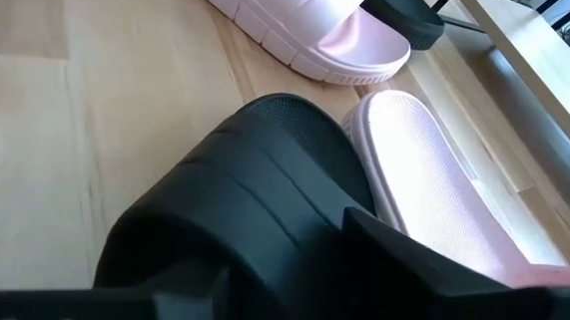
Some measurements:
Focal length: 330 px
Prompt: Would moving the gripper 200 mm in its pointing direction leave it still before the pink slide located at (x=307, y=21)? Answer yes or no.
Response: No

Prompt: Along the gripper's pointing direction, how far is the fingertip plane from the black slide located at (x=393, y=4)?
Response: The approach depth from the fingertips to the black slide located at (x=393, y=4) is about 8.8 in.

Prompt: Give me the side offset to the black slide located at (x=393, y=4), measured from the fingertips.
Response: The lateral move that lines the hand up with the black slide located at (x=393, y=4) is 3.8 in to the right.

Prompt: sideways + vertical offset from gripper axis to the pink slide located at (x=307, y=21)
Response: The sideways and vertical offset from the gripper's axis to the pink slide located at (x=307, y=21) is 0.4 in to the right and 2.7 in up.

